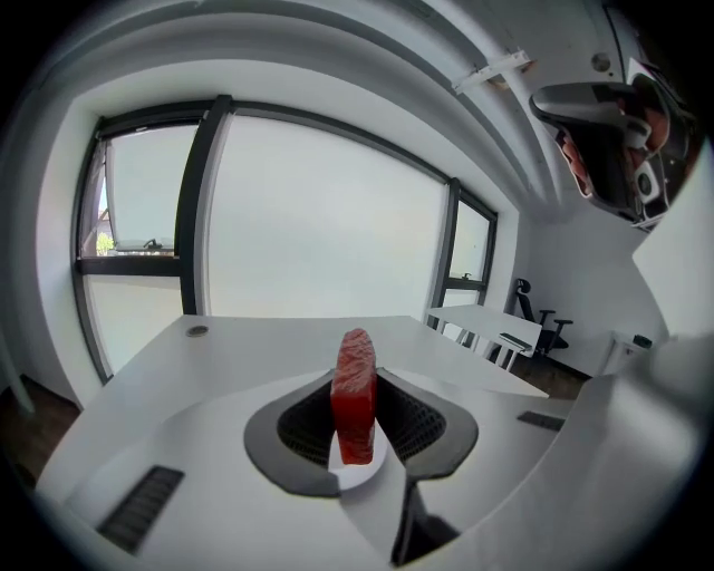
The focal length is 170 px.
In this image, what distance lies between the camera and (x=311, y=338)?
0.47 meters

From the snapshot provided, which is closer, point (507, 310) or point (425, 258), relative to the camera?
point (425, 258)

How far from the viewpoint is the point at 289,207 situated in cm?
77.8

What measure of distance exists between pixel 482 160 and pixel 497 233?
3.248 ft

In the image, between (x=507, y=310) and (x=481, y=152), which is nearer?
(x=481, y=152)

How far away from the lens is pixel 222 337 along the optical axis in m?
0.38

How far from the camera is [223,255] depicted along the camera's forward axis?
2.260ft

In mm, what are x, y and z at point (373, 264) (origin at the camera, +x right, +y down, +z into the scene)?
(97, -137, 1062)

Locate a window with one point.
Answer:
[325,222]

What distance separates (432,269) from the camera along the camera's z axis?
1317 millimetres

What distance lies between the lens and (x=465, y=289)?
1.51 meters

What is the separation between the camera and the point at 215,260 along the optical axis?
26.57 inches

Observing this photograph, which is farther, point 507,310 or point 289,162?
point 507,310

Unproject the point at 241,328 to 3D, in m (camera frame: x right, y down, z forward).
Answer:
(-0.354, 0.128, 0.446)

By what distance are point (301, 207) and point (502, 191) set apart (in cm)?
161.5

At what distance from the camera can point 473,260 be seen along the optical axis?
1.52 m

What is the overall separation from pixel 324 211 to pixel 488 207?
68.41 inches

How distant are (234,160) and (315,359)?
0.96 metres
